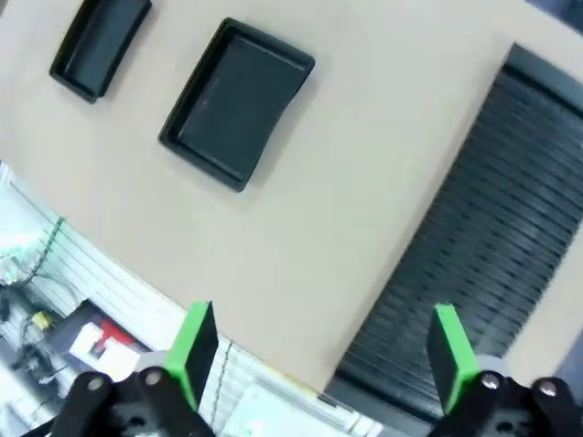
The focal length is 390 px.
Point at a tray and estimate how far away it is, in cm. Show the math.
Location: (248, 74)
Endpoints: (197, 167), (271, 36)
Size in pixels = sqrt((271 - 197)**2 + (167 - 36)**2) = 150 px
Real size ~ 18.7 cm
Distance from the camera = focal length * real size / size in pixels = 390 * 18.7 / 150 = 48.6 cm
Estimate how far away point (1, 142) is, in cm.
59.6
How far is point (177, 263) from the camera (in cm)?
52.7
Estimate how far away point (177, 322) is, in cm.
68.7
